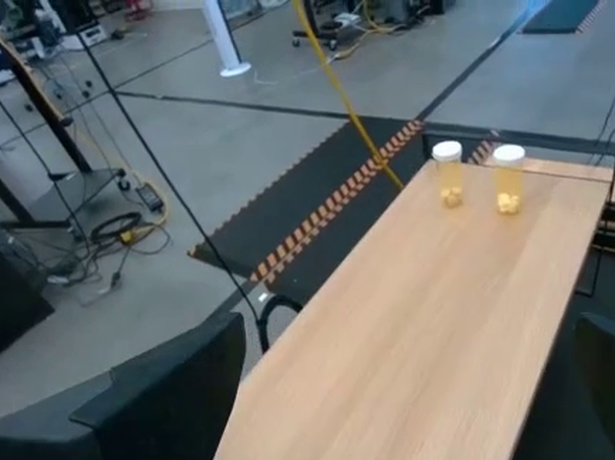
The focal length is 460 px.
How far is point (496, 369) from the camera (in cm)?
31.4
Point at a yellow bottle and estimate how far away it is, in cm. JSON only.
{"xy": [448, 149], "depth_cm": 42.9}
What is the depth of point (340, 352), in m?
0.350
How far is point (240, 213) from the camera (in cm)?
243.9
